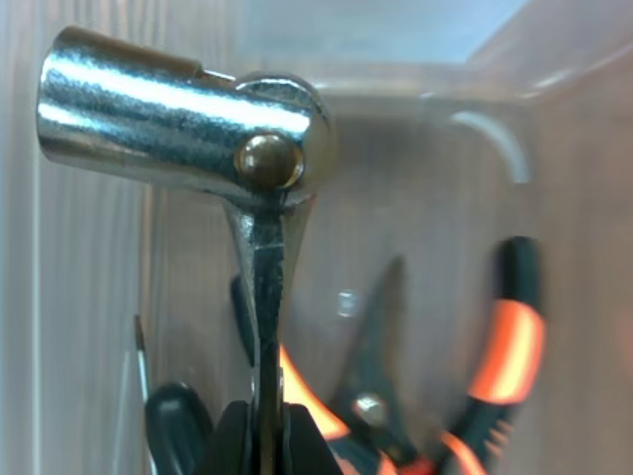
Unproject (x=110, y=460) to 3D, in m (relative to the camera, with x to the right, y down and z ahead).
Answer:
(-0.080, 0.087, 0.183)

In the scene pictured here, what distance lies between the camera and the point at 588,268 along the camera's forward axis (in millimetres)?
217

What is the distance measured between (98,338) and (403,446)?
4.88 inches

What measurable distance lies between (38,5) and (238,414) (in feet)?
0.596

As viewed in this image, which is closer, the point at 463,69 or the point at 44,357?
the point at 44,357

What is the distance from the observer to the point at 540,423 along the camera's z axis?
0.696 ft

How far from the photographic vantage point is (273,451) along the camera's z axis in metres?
0.078

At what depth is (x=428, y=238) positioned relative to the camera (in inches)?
8.07

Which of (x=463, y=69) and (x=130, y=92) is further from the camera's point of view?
(x=463, y=69)

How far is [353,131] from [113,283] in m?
0.112

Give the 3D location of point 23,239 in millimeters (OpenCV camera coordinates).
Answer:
(-113, 1, 179)

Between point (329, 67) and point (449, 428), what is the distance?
0.146 meters

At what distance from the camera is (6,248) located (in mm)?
178

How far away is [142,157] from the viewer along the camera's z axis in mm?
75

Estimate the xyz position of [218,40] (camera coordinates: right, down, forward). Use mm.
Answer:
(-39, -78, 192)

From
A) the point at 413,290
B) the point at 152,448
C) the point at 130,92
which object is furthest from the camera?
the point at 413,290

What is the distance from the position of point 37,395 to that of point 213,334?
0.236 feet

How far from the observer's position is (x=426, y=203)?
205 millimetres

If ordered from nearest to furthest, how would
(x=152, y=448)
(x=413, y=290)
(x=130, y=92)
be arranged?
(x=130, y=92), (x=152, y=448), (x=413, y=290)

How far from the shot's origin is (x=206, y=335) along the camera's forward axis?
7.47 inches

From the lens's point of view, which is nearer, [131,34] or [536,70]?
[131,34]

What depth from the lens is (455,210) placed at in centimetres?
20.7

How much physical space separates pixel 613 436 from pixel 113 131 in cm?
23.4
